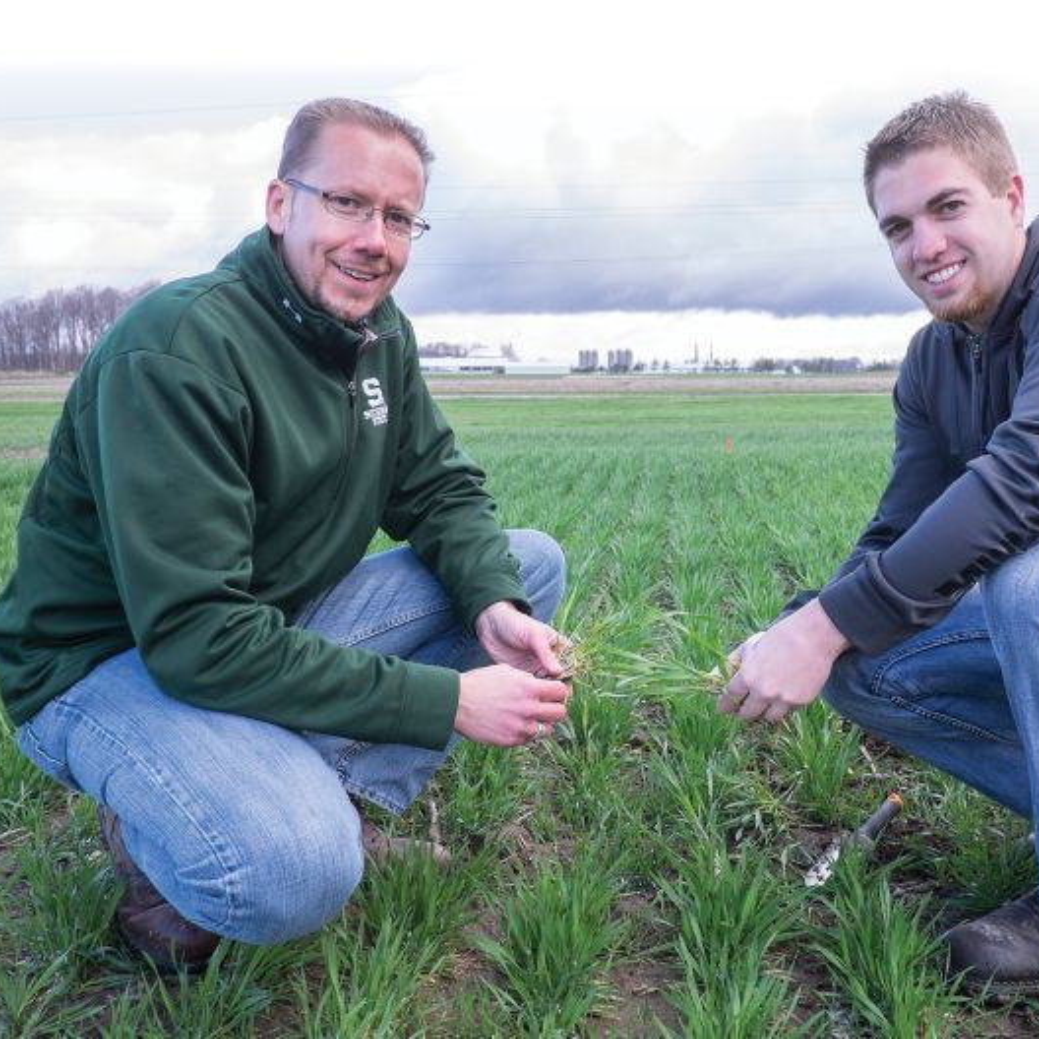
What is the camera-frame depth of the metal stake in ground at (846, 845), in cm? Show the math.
Opposite edges: (804, 885), (903, 802)
Physical size across the view: about 29.9 cm
Size in the image = sqrt((903 - 804)^2 + (885 - 802)^2) = 129 px
Focal length: about 1100 px
Depth = focal length * physical size / size in the image = 1100 * 29.9 / 129 = 255.0 cm
